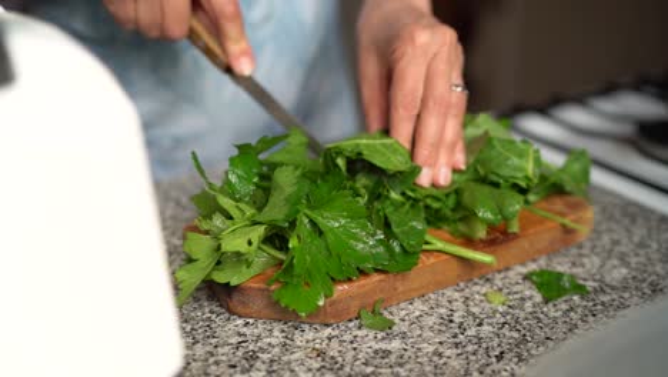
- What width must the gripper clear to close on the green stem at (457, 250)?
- about 0.5 centimeters
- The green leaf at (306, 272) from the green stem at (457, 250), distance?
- about 10.3 centimeters
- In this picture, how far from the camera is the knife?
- about 77.3 centimeters
